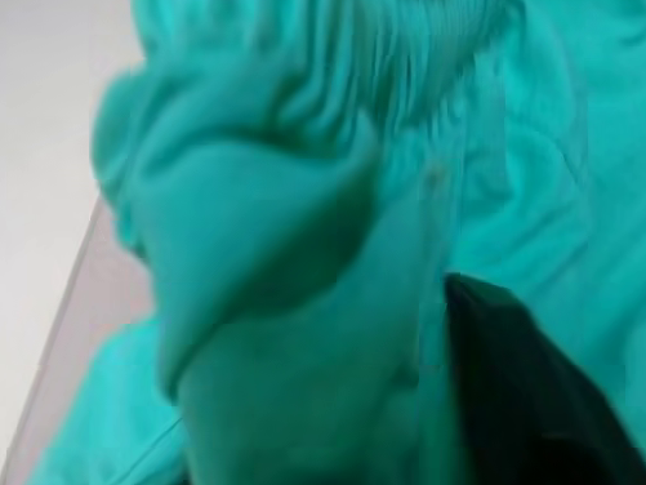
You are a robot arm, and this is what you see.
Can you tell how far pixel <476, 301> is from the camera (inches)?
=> 3.1
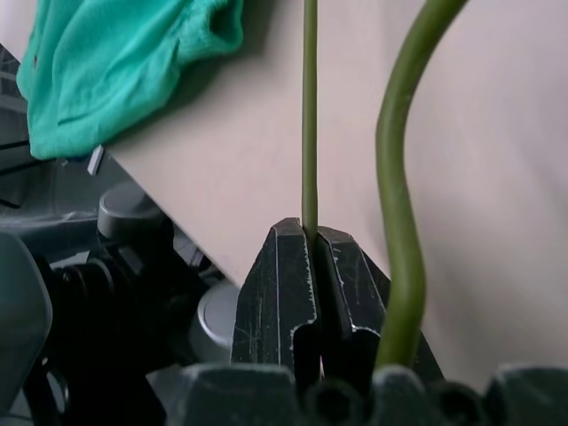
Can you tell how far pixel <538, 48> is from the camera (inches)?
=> 3.9
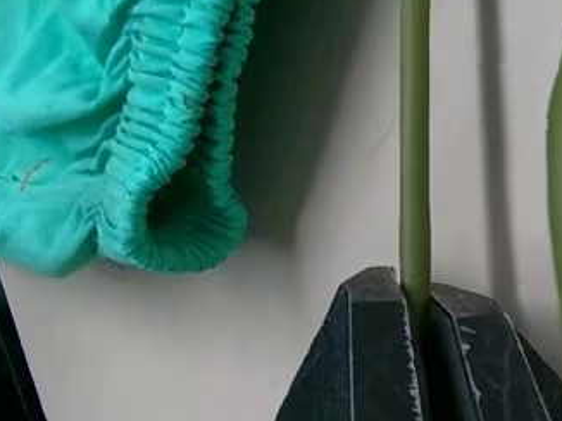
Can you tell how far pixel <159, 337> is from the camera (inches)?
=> 5.7
